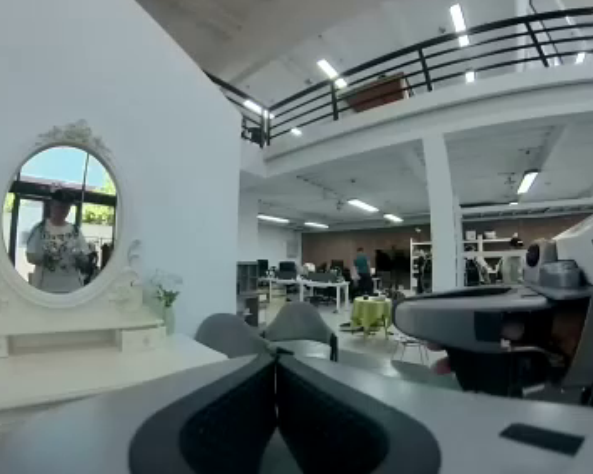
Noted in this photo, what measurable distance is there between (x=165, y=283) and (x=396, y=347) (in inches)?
136.04

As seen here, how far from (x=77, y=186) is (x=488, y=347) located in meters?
1.20

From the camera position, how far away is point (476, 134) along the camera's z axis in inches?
95.63

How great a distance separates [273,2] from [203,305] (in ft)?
16.43

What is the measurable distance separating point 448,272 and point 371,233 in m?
4.12

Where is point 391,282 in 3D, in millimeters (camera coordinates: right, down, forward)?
(2469, 1178, 6393)

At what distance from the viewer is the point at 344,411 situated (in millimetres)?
68

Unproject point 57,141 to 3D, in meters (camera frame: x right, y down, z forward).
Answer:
(-0.872, -0.354, 0.671)

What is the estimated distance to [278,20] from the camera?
3.65 meters

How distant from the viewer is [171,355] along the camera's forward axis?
803 mm

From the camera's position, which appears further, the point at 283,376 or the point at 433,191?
the point at 433,191

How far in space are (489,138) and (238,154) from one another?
314.5cm

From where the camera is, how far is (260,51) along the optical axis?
4.14 metres

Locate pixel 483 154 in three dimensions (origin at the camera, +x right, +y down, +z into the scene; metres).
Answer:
(2.686, -1.156, 3.120)

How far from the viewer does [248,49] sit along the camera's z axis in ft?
13.84

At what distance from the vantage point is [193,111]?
1.24 metres

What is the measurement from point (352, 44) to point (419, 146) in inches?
110.72

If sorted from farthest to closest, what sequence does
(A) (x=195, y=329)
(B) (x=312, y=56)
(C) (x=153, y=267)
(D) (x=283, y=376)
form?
(B) (x=312, y=56) → (A) (x=195, y=329) → (C) (x=153, y=267) → (D) (x=283, y=376)

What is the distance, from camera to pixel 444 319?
0.15m

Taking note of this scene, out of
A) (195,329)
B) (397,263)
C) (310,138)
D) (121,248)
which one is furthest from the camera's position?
(397,263)

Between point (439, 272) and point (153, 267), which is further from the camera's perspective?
point (439, 272)

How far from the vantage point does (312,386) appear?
0.08 metres

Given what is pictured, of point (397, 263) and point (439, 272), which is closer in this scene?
point (439, 272)
